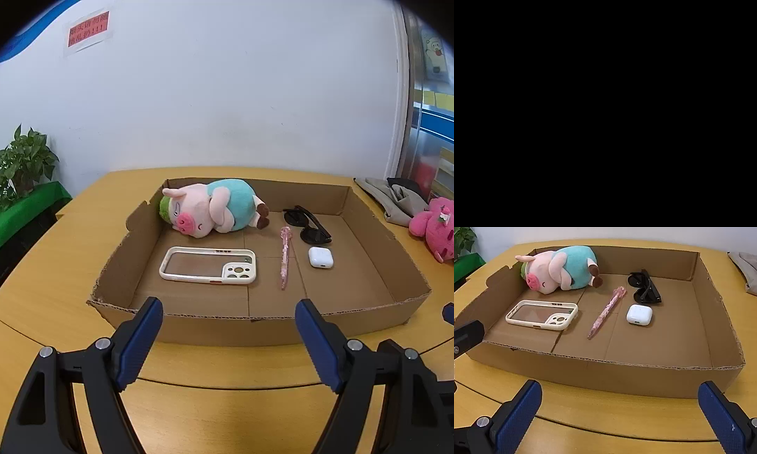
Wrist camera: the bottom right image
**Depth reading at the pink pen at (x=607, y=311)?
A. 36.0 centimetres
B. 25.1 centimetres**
A.

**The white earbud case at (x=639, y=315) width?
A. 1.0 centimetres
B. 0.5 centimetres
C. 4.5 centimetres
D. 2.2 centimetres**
C.

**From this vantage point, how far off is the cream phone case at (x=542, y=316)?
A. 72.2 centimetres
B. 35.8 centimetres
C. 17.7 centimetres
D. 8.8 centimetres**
B.

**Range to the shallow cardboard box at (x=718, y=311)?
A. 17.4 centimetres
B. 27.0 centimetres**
B.

